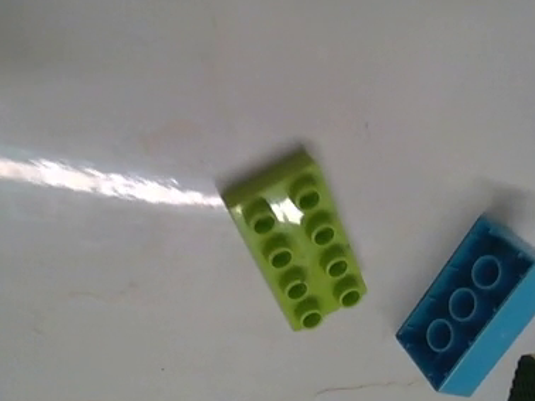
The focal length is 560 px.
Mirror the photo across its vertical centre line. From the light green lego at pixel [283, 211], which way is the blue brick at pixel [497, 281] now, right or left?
Left.
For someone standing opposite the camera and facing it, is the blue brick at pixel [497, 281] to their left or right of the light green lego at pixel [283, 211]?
Left.
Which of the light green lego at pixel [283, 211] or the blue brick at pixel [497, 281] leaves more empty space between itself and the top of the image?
The blue brick.
